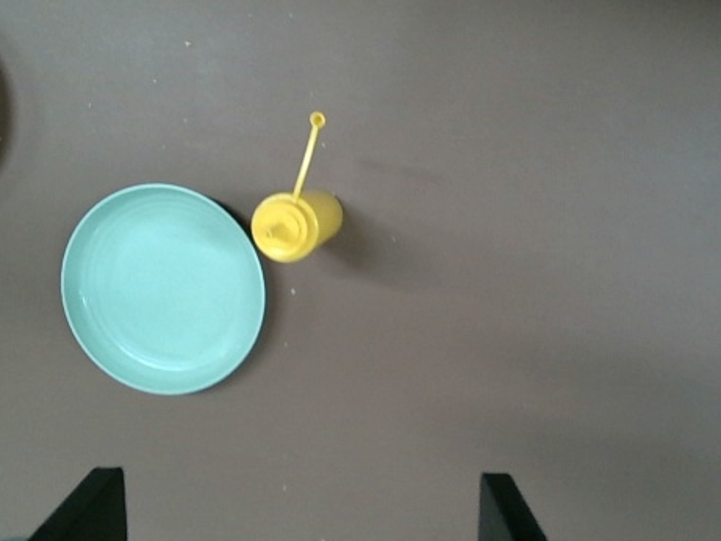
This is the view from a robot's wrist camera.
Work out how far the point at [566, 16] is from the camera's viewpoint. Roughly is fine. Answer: Roughly 514 mm from the viewpoint.
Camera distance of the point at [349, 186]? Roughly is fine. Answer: Estimated at 553 mm.
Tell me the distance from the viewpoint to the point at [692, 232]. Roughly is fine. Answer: Roughly 529 mm.
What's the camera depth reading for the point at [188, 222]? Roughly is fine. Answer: The camera is 561 mm from the point at [188, 222].
